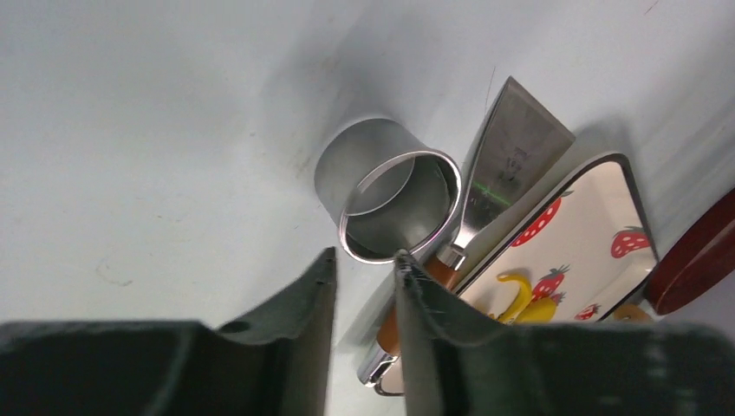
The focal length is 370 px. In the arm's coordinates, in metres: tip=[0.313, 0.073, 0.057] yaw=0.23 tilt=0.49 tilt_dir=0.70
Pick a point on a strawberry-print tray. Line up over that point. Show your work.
Strawberry-print tray: at (577, 247)
Spot straight below the gripper: (326, 195)
Error right in the image: about 0.243 m
Error up in the image: about -0.141 m
Image right, in the arm's axes = (cos(yaw), sin(yaw)) = (cos(0.23), sin(0.23)) = (0.974, 0.228)
Image up, in the arm's axes = (-sin(yaw), cos(yaw)) = (-0.228, 0.974)
Move = error right * image right + error up * image up = 0.243 * (0.974, 0.228) + (-0.141) * (-0.228, 0.974) = (0.269, -0.082) m
Target = tip + move = (0.313, 0.073) + (0.269, -0.082) = (0.582, -0.009) m
Length of the move = sqrt(0.269^2 + (-0.082)^2) = 0.281 m
Already lined up (within 0.02 m)? 0.281 >= 0.02, so no
